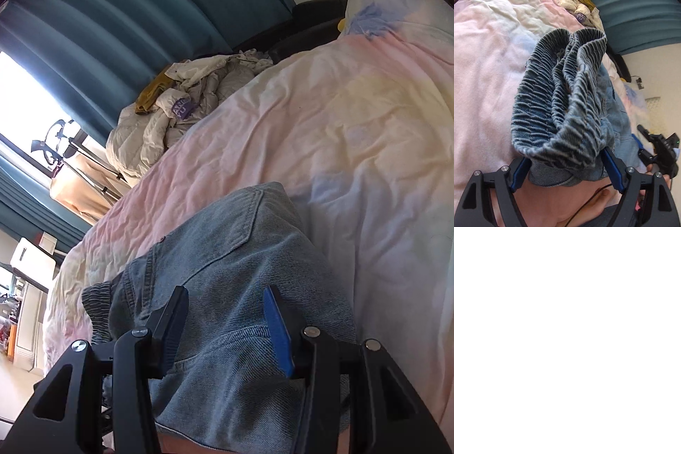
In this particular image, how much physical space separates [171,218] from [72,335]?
1.433 ft

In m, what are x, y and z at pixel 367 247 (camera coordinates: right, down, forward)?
(0.143, 0.019, 0.182)

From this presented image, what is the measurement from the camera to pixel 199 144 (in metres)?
0.431

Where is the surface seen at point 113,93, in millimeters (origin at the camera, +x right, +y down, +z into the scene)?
(-736, -881, 1058)

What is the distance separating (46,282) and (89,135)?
103.6 centimetres

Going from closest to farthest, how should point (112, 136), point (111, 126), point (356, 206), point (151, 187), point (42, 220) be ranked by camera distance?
point (356, 206) < point (151, 187) < point (112, 136) < point (111, 126) < point (42, 220)

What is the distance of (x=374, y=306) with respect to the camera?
152 millimetres

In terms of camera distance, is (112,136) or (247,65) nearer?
(247,65)

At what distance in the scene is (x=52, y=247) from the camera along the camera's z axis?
56.30 inches

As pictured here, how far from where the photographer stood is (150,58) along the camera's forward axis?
3.211 feet

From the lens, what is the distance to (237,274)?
0.149 metres

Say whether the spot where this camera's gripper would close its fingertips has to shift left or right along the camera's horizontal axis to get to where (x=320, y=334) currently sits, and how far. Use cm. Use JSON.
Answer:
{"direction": "right", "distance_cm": 3.8}

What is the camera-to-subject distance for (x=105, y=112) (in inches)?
43.37

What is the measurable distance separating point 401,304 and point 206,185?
0.330 metres

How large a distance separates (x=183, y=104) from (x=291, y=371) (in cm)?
97.0

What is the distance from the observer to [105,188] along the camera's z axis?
50.70 inches

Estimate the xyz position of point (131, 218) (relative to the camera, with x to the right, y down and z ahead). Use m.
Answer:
(-0.223, -0.021, 0.467)

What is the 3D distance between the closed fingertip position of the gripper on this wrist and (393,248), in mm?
171

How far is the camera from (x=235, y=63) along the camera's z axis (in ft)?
2.658

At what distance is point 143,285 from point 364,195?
0.269 m

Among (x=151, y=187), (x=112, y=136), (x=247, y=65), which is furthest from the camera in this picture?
(x=112, y=136)

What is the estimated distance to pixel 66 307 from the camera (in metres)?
0.469

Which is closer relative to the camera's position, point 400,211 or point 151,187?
point 400,211

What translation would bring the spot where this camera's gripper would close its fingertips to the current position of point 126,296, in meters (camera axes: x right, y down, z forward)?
(-0.114, 0.037, 0.089)

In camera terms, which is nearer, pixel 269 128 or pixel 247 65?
pixel 269 128

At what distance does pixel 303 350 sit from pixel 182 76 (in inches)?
43.63

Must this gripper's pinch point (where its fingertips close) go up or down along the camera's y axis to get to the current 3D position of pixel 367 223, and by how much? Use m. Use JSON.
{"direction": "up", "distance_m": 0.046}
